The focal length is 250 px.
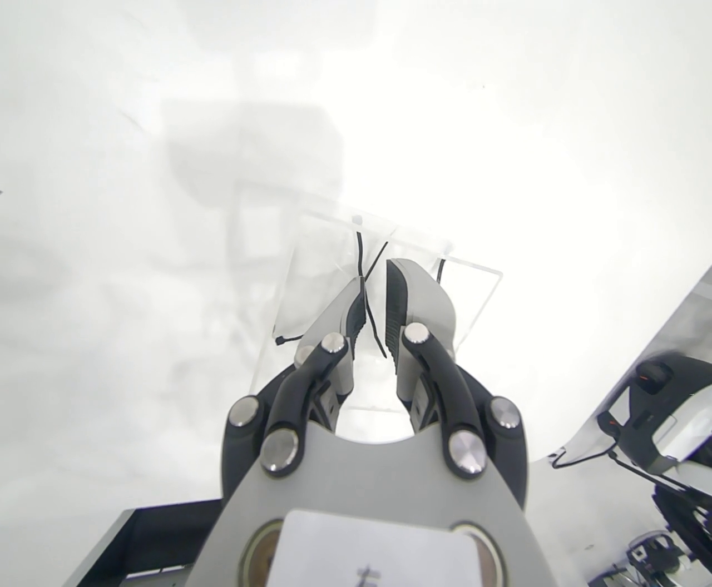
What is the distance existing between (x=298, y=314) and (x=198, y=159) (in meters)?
0.087

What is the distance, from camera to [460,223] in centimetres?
14.0

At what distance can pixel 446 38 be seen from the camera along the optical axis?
0.335 ft

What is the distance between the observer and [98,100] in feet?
0.293

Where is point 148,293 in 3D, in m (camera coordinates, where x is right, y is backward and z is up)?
(-0.113, -0.122, -0.009)

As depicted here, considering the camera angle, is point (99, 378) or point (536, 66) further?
point (99, 378)

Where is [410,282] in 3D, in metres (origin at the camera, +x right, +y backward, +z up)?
(0.013, -0.095, -0.003)

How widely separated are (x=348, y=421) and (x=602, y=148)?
24.3cm

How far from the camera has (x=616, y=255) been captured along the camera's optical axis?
17.5cm

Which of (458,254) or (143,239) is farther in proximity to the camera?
(458,254)

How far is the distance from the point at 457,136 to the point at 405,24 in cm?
4.7

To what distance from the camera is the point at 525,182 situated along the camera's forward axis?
137mm

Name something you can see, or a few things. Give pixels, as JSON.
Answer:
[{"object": "clear holder", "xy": [473, 265]}]

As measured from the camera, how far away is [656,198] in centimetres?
16.0

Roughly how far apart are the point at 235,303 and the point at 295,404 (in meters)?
0.089

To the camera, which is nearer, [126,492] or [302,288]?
[302,288]

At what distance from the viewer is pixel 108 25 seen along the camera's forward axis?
8.2cm

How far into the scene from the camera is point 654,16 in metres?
0.114
